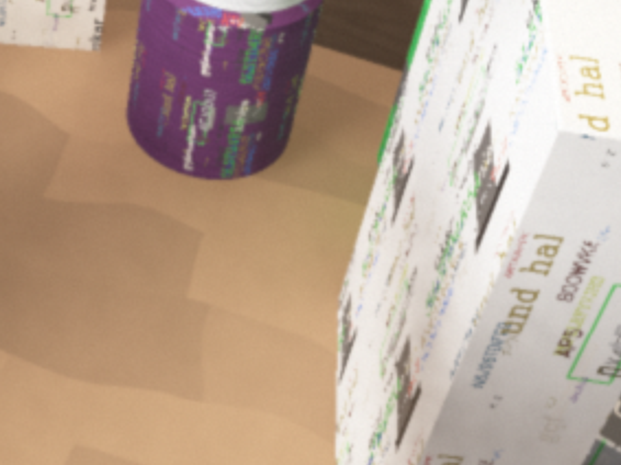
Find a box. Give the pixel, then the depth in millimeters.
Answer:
(523, 213), 402 millimeters

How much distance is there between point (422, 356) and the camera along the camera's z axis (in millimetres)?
507

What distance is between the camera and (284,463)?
65.5 centimetres

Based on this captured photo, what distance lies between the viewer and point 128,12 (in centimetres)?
83.6

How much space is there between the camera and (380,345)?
589 mm

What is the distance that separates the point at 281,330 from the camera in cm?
70.3

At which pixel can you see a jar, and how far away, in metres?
(224, 31), 0.678 metres
